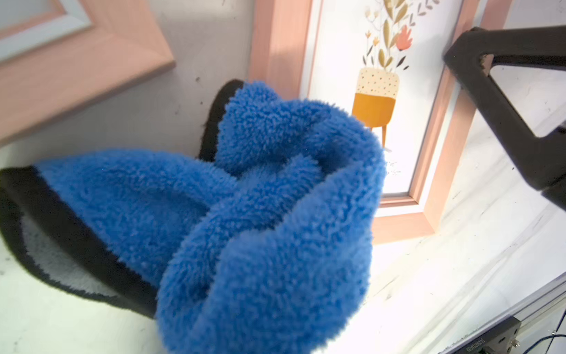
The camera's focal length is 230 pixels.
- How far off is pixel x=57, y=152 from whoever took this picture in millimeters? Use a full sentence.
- Pixel x=57, y=152 appears at a camera distance of 82 millimetres.
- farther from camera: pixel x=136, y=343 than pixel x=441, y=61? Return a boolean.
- false
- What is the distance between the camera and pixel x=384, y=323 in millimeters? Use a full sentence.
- The camera sees pixel x=384, y=323 at a depth of 222 millimetres.
